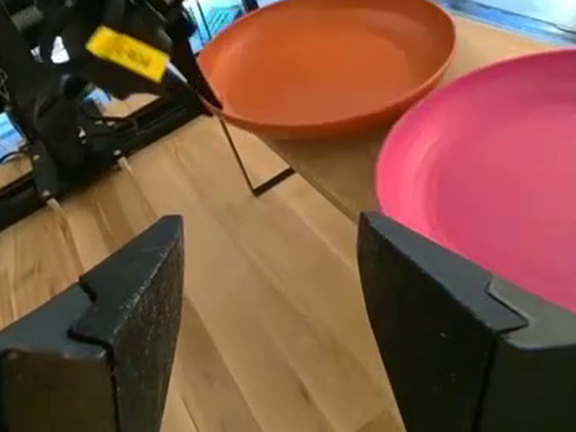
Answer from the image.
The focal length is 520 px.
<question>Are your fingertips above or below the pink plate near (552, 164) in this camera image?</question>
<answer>Below.</answer>
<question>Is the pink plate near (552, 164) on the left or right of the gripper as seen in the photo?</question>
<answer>Right.</answer>
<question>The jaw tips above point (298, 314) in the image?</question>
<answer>Yes.</answer>
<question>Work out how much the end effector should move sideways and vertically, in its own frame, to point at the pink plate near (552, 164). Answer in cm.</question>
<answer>Right: 16.8 cm, down: 5.1 cm.</answer>
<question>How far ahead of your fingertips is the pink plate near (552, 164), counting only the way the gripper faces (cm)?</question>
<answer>Approximately 16.3 cm.</answer>
